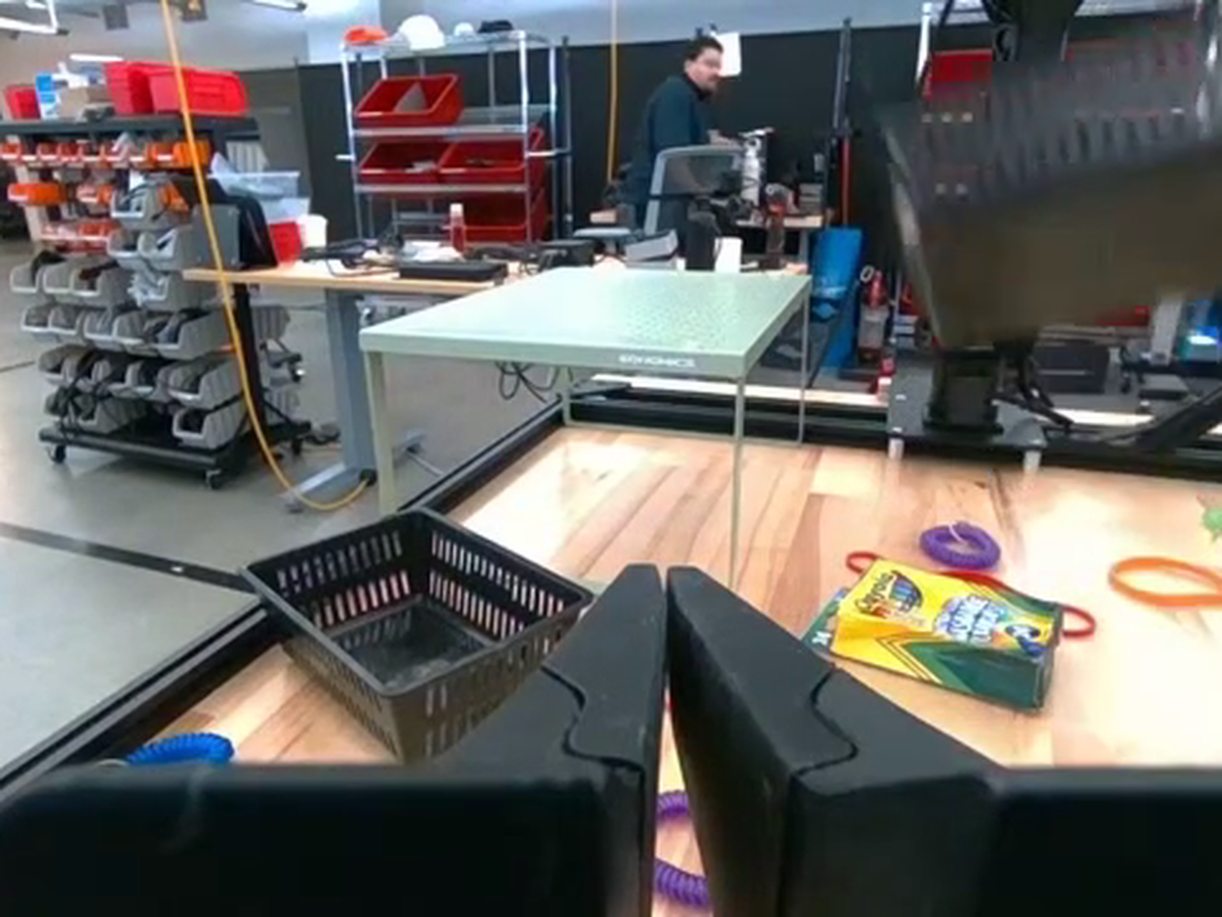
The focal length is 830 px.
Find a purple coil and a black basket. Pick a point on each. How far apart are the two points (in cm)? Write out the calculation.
Purple coil: pixel (961, 546), depth ≈ 53.4 cm
Black basket: pixel (423, 612), depth ≈ 48.0 cm
Difference in the image plane ≈ 33.9 cm
Depth difference = 53.4 − 48.0 = 5.4 cm
Straight-line distance = √(difference in the image plane² + depth difference²) = √(33.9² + 5.4²) = 34.3 cm
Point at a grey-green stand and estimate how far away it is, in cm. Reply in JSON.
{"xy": [691, 342], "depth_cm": 44.5}
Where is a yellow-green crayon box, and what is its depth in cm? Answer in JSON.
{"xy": [950, 632], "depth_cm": 40.5}
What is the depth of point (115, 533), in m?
2.517
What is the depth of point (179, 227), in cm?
249.6
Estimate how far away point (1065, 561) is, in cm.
52.4
